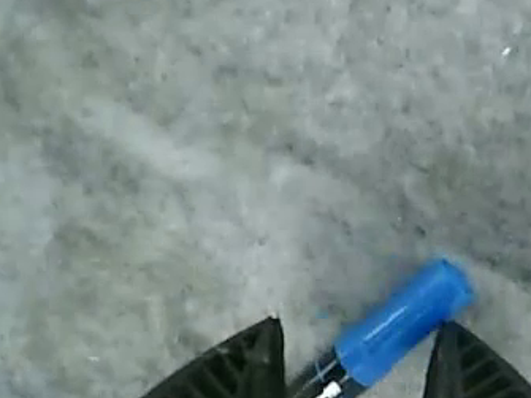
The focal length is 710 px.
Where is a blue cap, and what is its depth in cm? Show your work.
Position in the image: (371, 344)
Opposite edges: (346, 368), (461, 271)
Span in the image = √((461 − 346)² + (368 − 271)²) = 150 px
Physical span ≈ 2.8 cm
Depth = focal length × physical span ÷ span in the image = 710 × 2.8 ÷ 150 = 13.3 cm
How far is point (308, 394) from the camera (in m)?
0.139
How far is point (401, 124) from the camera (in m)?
0.131
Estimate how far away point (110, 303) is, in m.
0.145
